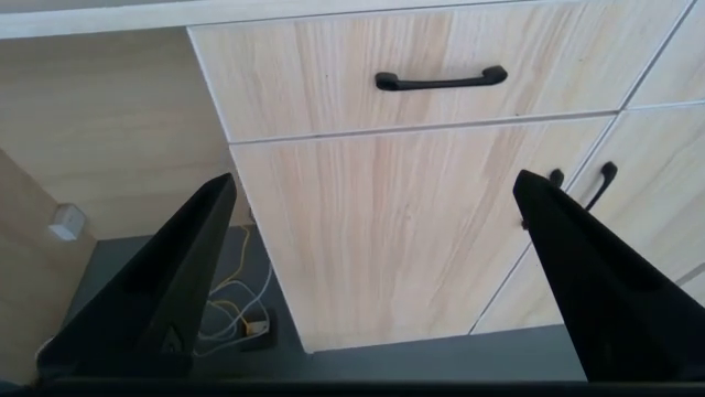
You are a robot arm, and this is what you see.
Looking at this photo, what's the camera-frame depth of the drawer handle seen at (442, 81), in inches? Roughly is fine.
15 inches
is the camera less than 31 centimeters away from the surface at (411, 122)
no
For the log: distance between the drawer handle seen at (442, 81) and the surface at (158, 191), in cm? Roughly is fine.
103 centimeters
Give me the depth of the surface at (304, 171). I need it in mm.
474 millimeters
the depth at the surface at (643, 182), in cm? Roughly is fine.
57 centimeters
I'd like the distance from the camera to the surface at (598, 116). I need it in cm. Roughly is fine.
47 centimeters
